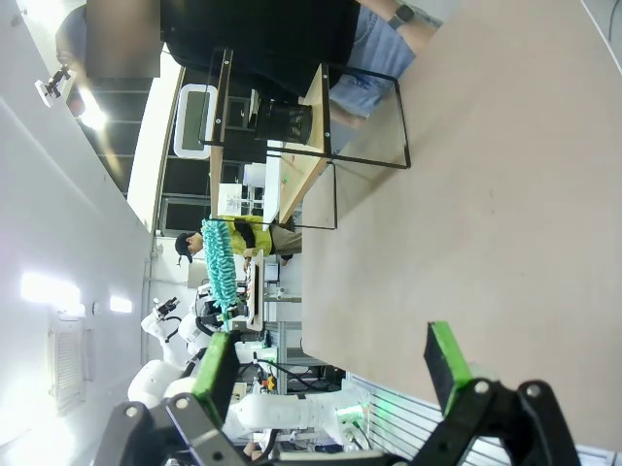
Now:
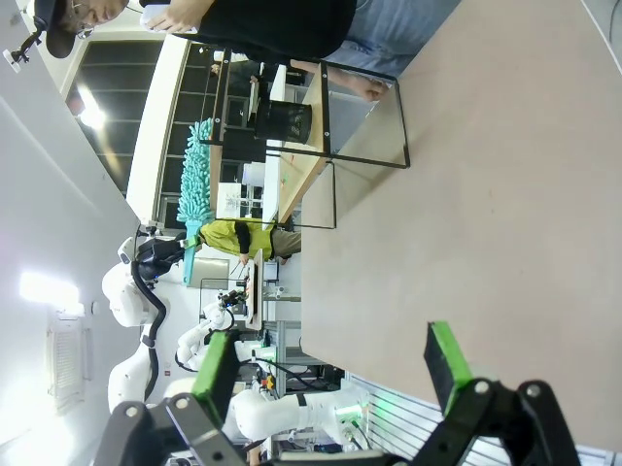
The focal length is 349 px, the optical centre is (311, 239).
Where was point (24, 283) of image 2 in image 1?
[25, 284]
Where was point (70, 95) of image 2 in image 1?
[71, 96]
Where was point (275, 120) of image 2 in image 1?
[276, 121]
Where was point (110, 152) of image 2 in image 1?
[110, 153]
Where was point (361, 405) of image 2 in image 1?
[361, 405]
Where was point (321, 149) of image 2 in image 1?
[321, 150]
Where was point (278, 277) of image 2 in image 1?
[279, 277]
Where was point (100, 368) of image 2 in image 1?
[102, 369]
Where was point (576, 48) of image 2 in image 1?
[575, 48]
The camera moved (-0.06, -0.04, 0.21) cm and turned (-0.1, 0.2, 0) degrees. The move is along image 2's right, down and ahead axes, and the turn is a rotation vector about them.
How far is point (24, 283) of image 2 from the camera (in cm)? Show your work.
Match in image 1: (25, 284)
Lens distortion: too large to triangulate
Depth ≈ 189.2 cm
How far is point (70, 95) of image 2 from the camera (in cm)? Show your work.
Match in image 1: (71, 96)
Lens distortion: too large to triangulate
Depth ≈ 452.8 cm
